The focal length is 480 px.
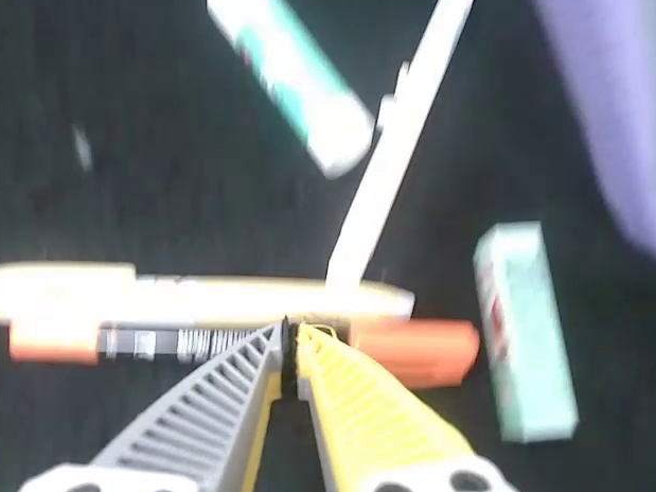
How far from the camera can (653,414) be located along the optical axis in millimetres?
160

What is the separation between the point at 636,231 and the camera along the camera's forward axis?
17.7 centimetres

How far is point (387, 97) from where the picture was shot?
0.184 meters

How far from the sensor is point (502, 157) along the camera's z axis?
18.4 cm

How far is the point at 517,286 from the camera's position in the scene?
6.20 inches

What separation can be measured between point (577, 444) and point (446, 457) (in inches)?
3.85

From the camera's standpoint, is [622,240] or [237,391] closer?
[237,391]

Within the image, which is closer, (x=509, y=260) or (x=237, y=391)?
(x=237, y=391)

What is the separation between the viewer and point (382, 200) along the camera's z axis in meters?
0.172

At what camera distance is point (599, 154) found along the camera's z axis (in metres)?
0.186

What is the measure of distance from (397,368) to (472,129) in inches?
3.77

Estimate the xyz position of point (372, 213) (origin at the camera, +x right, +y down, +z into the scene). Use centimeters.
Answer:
(1.6, -1.1, 17.0)

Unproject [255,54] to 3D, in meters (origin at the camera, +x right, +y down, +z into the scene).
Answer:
(-0.027, -0.072, 0.179)

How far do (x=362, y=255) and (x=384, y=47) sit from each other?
0.085 m

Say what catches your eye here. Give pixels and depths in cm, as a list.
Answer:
- cream pen (199, 297): 14.7 cm
- teal-and-white pen (295, 75): 17.5 cm
- orange pen (410, 345): 14.8 cm
- green eraser (521, 329): 15.4 cm
- thin white pen (394, 148): 17.8 cm

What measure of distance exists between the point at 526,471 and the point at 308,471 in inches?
2.63

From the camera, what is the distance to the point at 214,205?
16.5 centimetres
